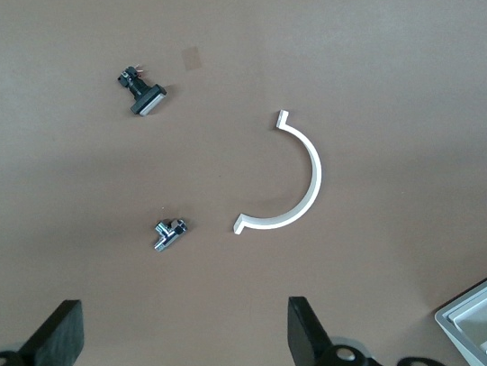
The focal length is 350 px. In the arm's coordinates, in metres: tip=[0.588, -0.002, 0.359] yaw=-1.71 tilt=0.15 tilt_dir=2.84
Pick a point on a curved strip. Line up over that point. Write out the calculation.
Curved strip: at (245, 220)
Going straight down, the gripper lands at: (207, 159)
Offset right in the picture ≈ 0.056 m
Offset up in the picture ≈ -0.093 m
Picture right, in the arm's axes = (cos(yaw), sin(yaw)) = (cos(-1.71), sin(-1.71)) = (-0.139, -0.990)
Picture up, in the arm's axes = (-sin(yaw), cos(yaw)) = (0.990, -0.139)
Move = offset right · picture right + offset up · picture up = 0.056 · (-0.139, -0.990) + (-0.093) · (0.990, -0.139) = (-0.100, -0.043) m
Target = tip + move = (0.588, -0.002) + (-0.100, -0.043) = (0.488, -0.045) m
Distance to move = √((-0.100)² + (-0.043)²) = 0.109 m
Lined up already (within 0.02 m)? 0.109 ≥ 0.02, so no
